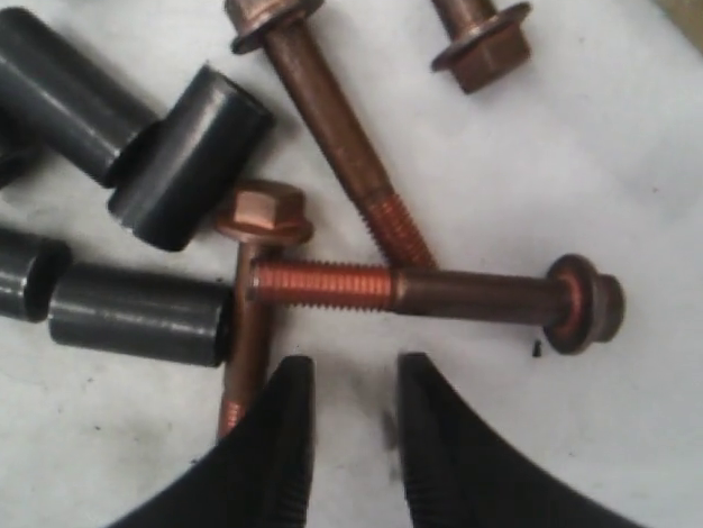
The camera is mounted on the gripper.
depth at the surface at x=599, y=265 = 12.0 cm
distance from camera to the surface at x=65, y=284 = 11.0 cm
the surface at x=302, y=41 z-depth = 10.0 cm
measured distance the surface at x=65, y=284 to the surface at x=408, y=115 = 7.6 cm
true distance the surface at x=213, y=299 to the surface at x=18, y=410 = 5.9 cm
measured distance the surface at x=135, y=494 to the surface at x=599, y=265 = 12.0 cm
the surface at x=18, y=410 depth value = 13.1 cm
